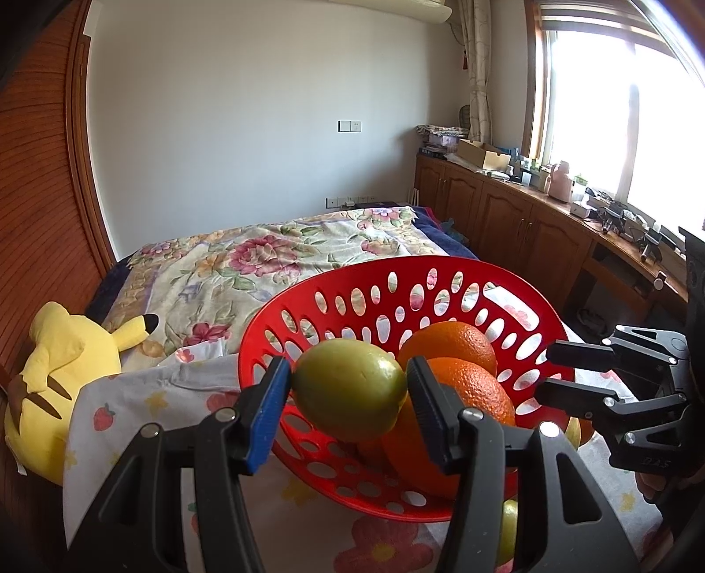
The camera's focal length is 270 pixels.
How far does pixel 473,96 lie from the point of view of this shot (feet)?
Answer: I'd estimate 4.7 feet.
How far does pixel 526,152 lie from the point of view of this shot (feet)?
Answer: I'd estimate 4.5 feet.
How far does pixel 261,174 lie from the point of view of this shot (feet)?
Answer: I'd estimate 5.5 feet.
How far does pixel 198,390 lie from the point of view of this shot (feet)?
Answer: I'd estimate 0.7 feet.
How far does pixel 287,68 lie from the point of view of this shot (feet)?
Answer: I'd estimate 4.2 feet.
